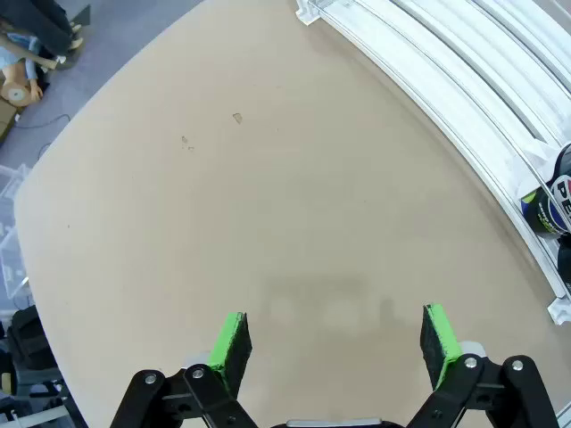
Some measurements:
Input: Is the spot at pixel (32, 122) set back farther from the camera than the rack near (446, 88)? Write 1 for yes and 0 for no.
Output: 1
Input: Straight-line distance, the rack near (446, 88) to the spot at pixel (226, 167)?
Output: Approximately 207 millimeters
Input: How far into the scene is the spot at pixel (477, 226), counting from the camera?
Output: Approximately 223 millimeters
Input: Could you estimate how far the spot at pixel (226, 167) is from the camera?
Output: Approximately 287 millimeters
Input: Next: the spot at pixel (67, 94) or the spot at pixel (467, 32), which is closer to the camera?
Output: The spot at pixel (467, 32)
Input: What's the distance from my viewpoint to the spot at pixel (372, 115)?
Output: Approximately 258 millimeters
